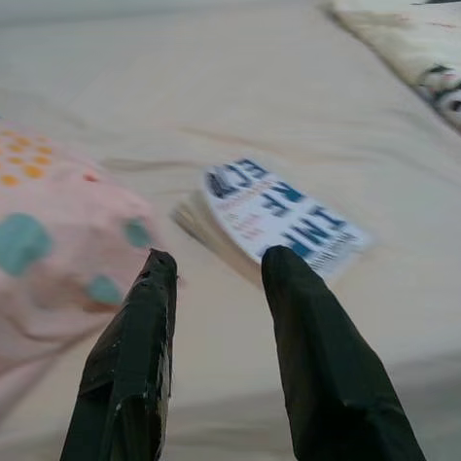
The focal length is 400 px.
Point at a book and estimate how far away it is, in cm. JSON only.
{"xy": [244, 210], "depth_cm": 47.2}
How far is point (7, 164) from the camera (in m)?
0.35
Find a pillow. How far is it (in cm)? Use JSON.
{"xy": [6, 249], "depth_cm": 31.5}
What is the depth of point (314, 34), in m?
0.83
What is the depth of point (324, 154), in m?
0.58
